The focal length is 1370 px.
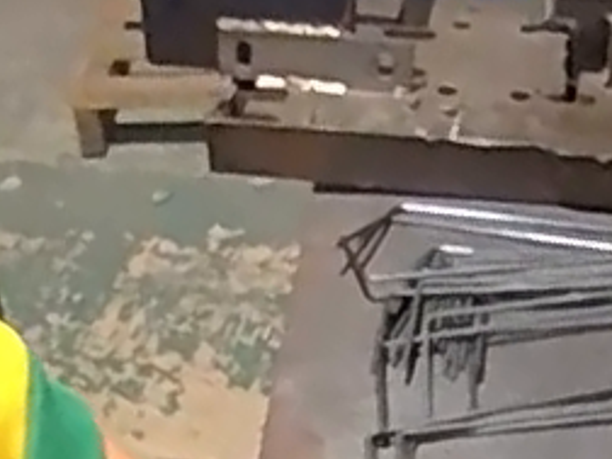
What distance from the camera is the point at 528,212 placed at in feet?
2.35

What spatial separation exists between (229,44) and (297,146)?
0.08 meters

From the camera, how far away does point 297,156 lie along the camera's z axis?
739mm

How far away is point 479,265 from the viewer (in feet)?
2.20

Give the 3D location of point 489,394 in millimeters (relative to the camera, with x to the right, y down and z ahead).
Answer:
(80, 72, 604)

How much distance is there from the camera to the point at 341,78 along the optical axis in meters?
0.76

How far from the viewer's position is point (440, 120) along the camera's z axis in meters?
0.73

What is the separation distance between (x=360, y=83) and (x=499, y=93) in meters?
0.08

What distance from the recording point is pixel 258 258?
193.7 cm

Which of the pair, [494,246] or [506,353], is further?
[494,246]

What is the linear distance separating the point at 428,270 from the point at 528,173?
0.09 m

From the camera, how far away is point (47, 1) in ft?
8.65

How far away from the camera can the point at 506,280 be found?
2.160 ft

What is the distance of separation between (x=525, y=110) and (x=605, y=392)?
0.19 meters

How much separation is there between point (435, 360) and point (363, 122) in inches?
6.65

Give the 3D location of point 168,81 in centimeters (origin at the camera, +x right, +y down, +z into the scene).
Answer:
(-22.5, -24.3, 222.6)

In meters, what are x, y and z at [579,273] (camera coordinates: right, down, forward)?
(0.132, 0.021, 0.667)

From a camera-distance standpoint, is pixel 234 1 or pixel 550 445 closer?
pixel 550 445

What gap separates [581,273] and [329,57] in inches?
7.42

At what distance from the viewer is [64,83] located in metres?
2.37

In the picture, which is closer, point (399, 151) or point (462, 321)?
point (462, 321)
